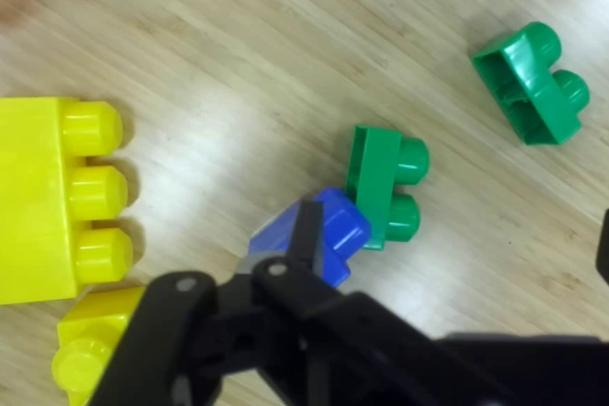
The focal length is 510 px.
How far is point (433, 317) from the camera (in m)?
0.30
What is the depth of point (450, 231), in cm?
30.0
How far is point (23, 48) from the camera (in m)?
0.25
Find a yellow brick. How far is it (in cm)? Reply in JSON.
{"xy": [34, 134], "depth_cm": 22.9}
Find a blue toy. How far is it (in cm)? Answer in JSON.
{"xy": [347, 227], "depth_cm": 22.4}
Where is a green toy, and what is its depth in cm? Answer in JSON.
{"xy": [543, 98], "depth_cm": 26.8}
